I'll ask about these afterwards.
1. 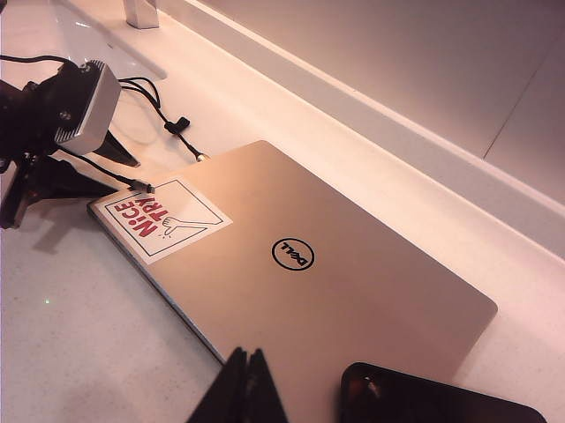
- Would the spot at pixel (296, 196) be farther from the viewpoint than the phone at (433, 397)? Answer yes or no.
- yes
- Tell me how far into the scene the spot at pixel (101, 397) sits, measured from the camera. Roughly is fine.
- approximately 0.27 m
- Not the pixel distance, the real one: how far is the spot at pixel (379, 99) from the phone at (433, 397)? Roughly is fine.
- approximately 0.42 m
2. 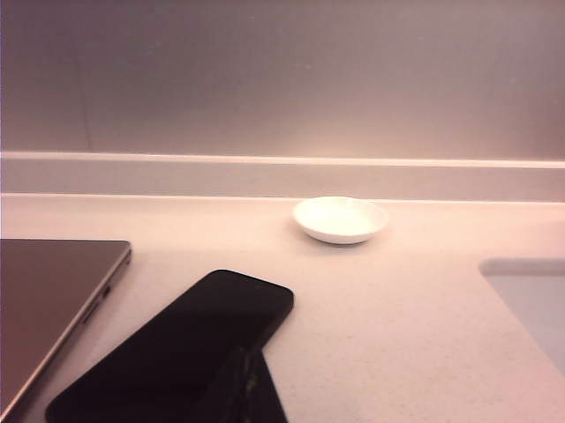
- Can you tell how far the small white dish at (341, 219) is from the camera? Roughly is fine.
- approximately 0.47 m
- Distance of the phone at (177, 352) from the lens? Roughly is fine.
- approximately 0.26 m
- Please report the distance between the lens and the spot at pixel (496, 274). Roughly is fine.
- approximately 0.38 m
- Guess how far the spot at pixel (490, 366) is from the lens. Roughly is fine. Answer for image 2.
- approximately 0.27 m
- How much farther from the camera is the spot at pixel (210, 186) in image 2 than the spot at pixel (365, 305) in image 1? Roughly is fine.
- 0.18 m
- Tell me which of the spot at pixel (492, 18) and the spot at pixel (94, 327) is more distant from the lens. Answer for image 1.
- the spot at pixel (492, 18)
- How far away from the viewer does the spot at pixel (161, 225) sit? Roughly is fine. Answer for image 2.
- approximately 0.45 m
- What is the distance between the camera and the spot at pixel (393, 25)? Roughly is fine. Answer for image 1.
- approximately 0.53 m
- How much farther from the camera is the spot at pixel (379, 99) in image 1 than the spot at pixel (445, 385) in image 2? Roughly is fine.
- 0.33 m
